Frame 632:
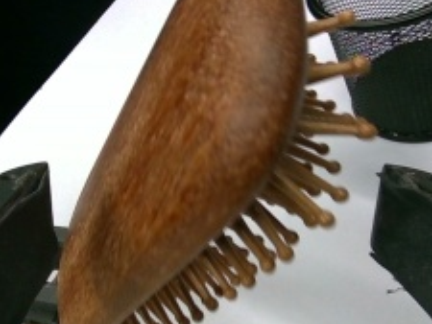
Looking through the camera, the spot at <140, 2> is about 543mm away.
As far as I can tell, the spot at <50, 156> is 439mm from the camera.
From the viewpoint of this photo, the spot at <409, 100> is 238mm away.
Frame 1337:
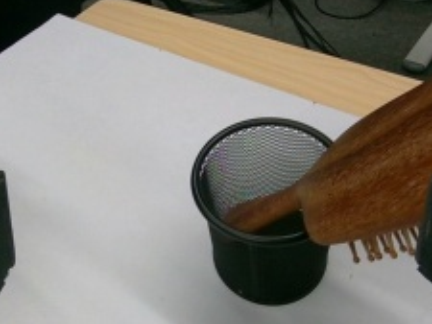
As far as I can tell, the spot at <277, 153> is 279mm from the camera.
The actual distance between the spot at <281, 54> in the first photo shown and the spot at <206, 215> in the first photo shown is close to 34mm.
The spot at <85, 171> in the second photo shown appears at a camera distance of 388mm.
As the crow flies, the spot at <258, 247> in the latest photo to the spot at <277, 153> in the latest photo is 73mm.
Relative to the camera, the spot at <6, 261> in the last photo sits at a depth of 79mm.
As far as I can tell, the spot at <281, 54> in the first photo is 80mm from the camera.
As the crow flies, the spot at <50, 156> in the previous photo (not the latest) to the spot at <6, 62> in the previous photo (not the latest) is 931mm.
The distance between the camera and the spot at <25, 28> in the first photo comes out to 1221mm.
